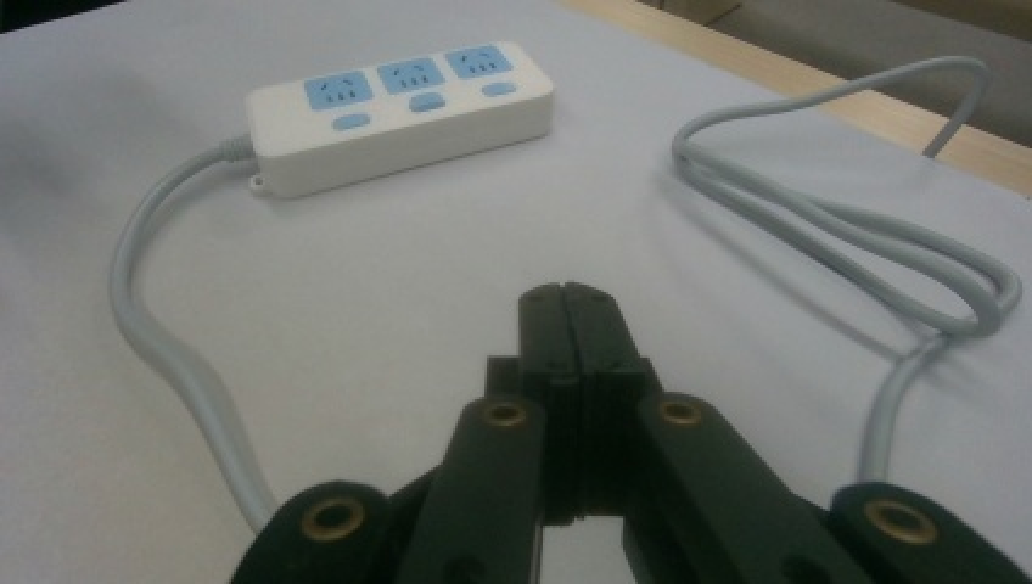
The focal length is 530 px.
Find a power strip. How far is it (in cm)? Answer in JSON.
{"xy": [349, 127], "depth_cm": 27.5}
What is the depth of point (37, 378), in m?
0.21
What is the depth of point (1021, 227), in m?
0.28
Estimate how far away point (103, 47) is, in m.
0.38
